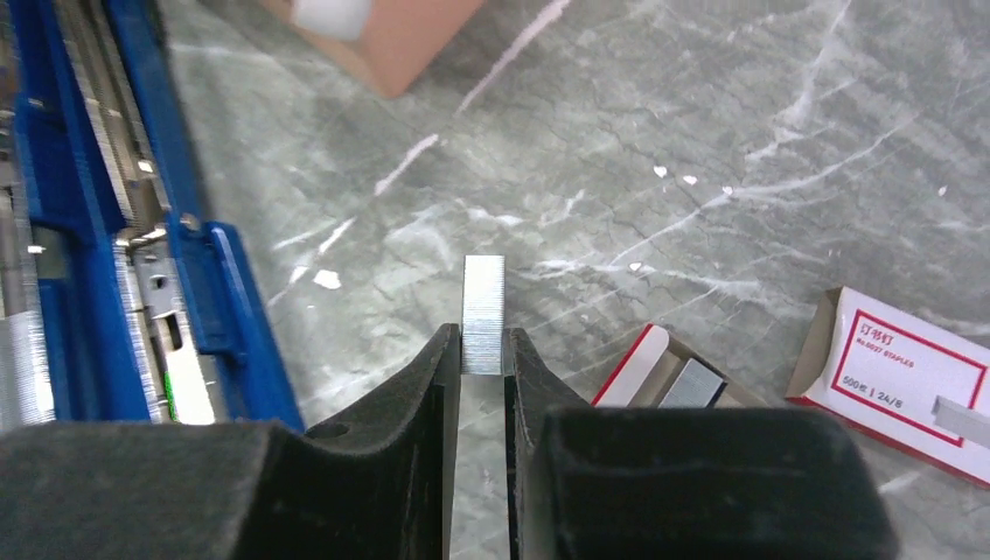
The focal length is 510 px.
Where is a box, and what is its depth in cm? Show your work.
Position in the image: (889, 370)
Edge pixels: (883, 442), (934, 325)
Apparent span = √((934 - 883)² + (442 - 325)²) = 128 px
Real span ≈ 4.0 cm
Distance = focal length · real span / apparent span = 510 · 4.0 / 128 = 15.9 cm
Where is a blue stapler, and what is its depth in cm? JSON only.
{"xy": [139, 343], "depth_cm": 14.7}
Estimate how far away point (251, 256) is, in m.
0.176
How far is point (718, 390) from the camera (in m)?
0.157
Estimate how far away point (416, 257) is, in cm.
17.5
